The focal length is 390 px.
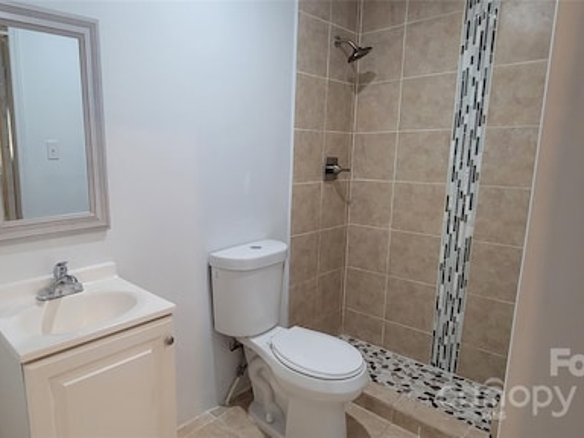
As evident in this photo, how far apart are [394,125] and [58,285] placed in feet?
6.34

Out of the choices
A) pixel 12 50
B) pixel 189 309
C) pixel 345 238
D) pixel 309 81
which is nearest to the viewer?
pixel 12 50

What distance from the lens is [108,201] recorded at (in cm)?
137

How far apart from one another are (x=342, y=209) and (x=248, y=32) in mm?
1205

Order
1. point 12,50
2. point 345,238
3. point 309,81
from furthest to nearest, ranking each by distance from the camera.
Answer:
point 345,238 > point 309,81 > point 12,50

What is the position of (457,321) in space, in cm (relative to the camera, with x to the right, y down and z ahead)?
(87, 56, 235)

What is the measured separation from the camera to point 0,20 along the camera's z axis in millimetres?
1039

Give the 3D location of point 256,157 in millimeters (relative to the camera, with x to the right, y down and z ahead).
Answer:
(-185, -301, 1926)

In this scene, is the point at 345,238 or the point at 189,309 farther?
the point at 345,238

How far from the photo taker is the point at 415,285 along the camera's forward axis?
8.05 ft

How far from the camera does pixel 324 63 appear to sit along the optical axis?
2.19 meters

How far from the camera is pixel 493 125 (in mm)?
2108

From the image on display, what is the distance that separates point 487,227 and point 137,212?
172cm

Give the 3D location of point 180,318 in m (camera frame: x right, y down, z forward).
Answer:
(-0.51, 0.45, 1.71)

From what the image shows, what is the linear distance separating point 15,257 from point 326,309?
183cm

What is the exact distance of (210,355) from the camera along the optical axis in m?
1.88

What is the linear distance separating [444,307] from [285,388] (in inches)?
45.2

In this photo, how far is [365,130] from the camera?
2476 mm

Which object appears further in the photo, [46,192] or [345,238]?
[345,238]

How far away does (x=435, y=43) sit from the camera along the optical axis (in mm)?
2219

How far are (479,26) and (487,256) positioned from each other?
3.69 ft

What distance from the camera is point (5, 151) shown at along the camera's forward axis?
1091 millimetres

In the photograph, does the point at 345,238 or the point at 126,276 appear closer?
the point at 126,276
